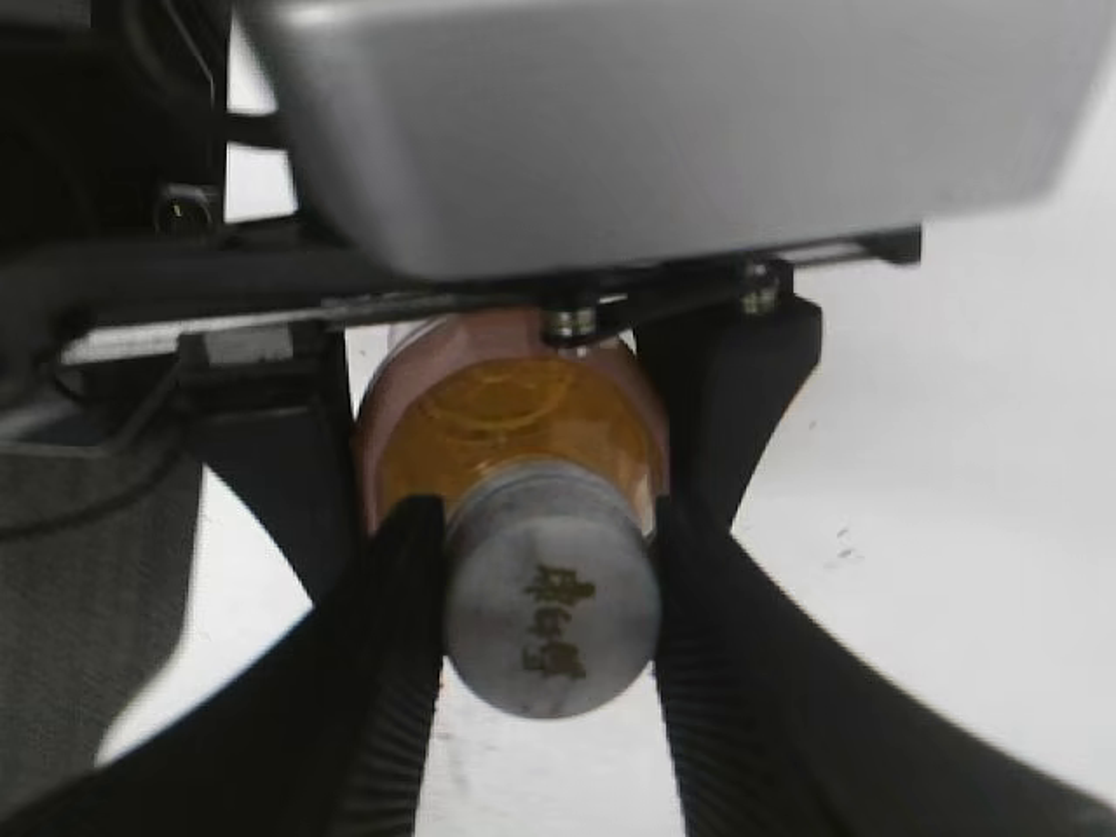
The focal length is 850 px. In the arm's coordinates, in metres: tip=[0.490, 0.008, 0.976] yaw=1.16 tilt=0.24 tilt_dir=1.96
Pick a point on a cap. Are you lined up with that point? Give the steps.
Cap: pixel (553, 602)
Where the gripper would land: (553, 566)
Error right in the image ~ -0.003 m
Error up in the image ~ 0.003 m
Image right, in the arm's axes = (cos(yaw), sin(yaw)) = (cos(1.16), sin(1.16)) = (0.399, 0.917)
Image up, in the arm's axes = (-sin(yaw), cos(yaw)) = (-0.917, 0.399)
Move = error right * image right + error up * image up = -0.003 * (0.399, 0.917) + 0.003 * (-0.917, 0.399) = (-0.004, -0.002) m
New position = tip + move = (0.490, 0.008) + (-0.004, -0.002) = (0.486, 0.006) m
Distance to move = sqrt((-0.004)**2 + (-0.002)**2) = 0.004 m
Lined up (within 0.02 m)? 0.004 < 0.02, so yes
